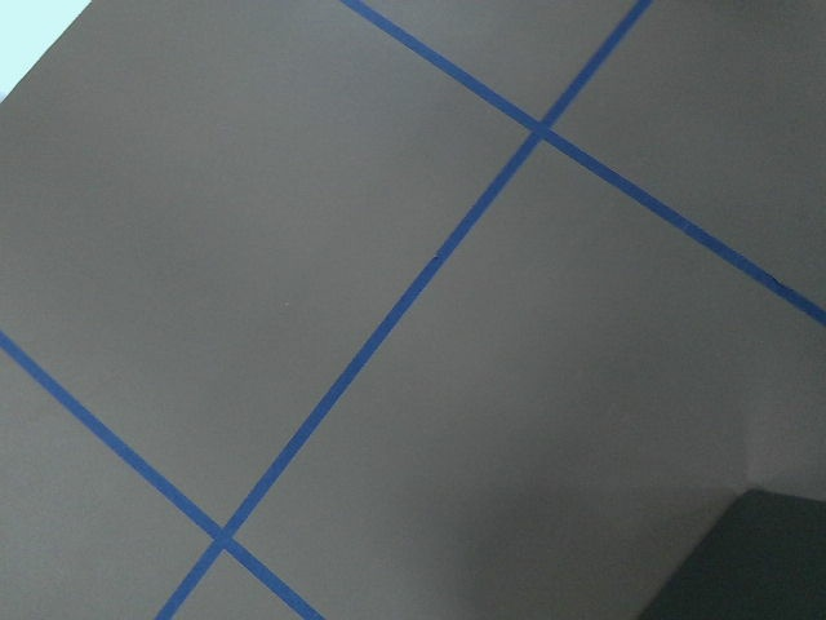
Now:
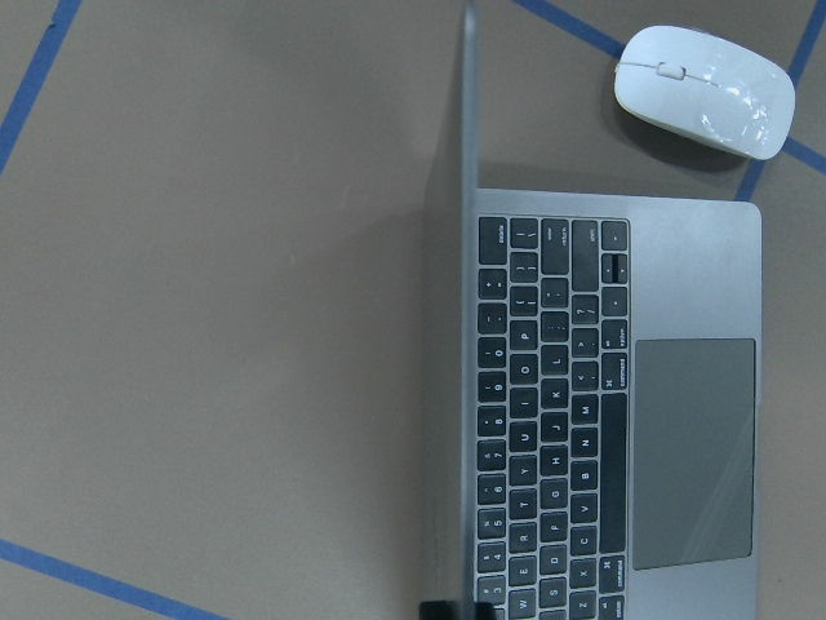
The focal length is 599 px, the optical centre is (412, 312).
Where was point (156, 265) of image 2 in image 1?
[463, 431]
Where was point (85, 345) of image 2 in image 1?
[401, 477]
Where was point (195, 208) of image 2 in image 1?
[499, 397]
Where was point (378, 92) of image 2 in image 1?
[652, 339]
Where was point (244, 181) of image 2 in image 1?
[538, 385]
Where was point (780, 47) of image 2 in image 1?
out of view
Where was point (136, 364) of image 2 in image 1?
[431, 500]
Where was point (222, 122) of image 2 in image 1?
[532, 340]
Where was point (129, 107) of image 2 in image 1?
[471, 318]
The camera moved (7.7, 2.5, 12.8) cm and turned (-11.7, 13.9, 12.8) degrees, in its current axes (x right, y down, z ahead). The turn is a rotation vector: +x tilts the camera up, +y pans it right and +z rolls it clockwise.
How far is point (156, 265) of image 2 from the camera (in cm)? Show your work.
In image 1: (463, 431)
Lens distortion: small
Corrected for the turn = (463, 431) rotated by (11.7, -13.9, -12.8) degrees = (329, 310)
Shift in x = 329 - 156 = 173 px
Pixels from centre = 329 - 412 = -83 px
Depth = (focal length * move right - pixels from centre * move ahead) / shift = (599 * 7.7 - (-83) * 12.8) / 173 = (4612.3 - (-1062.4)) / 173 = 5674.7 / 173 = 32.8 cm
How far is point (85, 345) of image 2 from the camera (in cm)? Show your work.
In image 1: (401, 477)
Lens distortion: small
Corrected for the turn = (401, 477) rotated by (11.7, -13.9, -12.8) degrees = (279, 368)
Shift in x = 279 - 85 = 194 px
Pixels from centre = 279 - 412 = -133 px
Depth = (focal length * move right - pixels from centre * move ahead) / shift = (599 * 7.7 - (-133) * 12.8) / 194 = (4612.3 - (-1702.4)) / 194 = 6314.7 / 194 = 32.5 cm
